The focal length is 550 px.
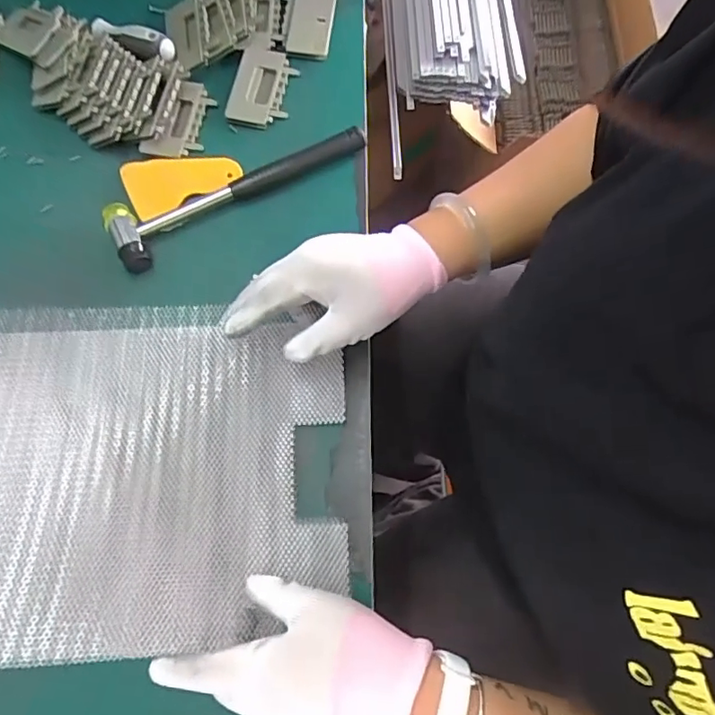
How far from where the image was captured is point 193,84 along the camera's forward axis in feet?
1.71

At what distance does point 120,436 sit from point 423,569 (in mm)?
369

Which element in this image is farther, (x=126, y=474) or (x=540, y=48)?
(x=540, y=48)

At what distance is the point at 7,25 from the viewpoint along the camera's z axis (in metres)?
0.54

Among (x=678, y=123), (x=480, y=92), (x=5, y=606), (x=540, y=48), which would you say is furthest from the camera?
(x=540, y=48)

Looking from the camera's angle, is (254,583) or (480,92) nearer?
(254,583)

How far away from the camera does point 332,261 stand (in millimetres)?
396

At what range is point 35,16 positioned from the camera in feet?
1.73

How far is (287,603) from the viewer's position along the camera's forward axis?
0.35 metres

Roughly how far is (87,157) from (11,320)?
17.8cm

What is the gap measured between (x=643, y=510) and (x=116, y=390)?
35.7 cm

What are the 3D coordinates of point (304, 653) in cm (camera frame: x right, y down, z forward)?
(-3.2, 17.7, 32.7)

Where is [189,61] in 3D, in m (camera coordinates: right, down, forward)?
(-0.164, -0.289, 0.533)

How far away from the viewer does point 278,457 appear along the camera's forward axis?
42.8cm

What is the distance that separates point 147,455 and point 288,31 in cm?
43.5

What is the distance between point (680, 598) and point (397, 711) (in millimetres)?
179

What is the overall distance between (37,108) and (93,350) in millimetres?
280

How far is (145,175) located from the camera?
0.51 metres

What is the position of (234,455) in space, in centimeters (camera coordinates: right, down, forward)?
(-9.5, 7.6, 42.3)

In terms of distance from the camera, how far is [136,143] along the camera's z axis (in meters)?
0.50

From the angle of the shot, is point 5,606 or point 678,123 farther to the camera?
point 5,606

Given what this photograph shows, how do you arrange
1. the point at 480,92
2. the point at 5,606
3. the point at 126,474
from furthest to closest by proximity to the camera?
1. the point at 480,92
2. the point at 126,474
3. the point at 5,606

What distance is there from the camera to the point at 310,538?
16.08 inches
